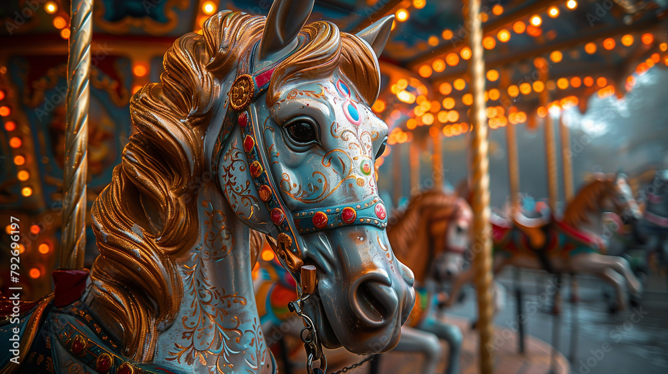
<question>Guess how far the carousel support post located at (x=513, y=203) is from the lens.
(a) 1.293 metres
(b) 2.116 metres
(c) 0.790 metres
(d) 3.462 metres</question>
<answer>d</answer>
<question>The twisted brass pole located at (x=549, y=142) and the carousel support post located at (x=513, y=203): distance?
(a) 0.525 metres
(b) 0.860 metres
(c) 2.307 metres
(d) 1.408 metres</question>
<answer>a</answer>
<question>Give me the range from the camera to point (x=206, y=104).
(a) 1.859 metres
(b) 3.978 metres
(c) 0.869 metres
(d) 0.406 metres</question>
<answer>c</answer>
<question>I want to know how far the blurred carousel horse located at (x=569, y=240) is from the camera.
(a) 2.622 metres
(b) 3.816 metres</question>
<answer>a</answer>
<question>Does point (x=239, y=147) or the twisted brass pole located at (x=549, y=142) sit farther from the camera?
(a) the twisted brass pole located at (x=549, y=142)
(b) point (x=239, y=147)</question>
<answer>a</answer>
<question>how far away is point (x=254, y=79) from the camera in this shot
(a) 0.454 metres
(b) 1.572 metres
(c) 2.924 metres
(d) 0.845 metres</question>
<answer>d</answer>
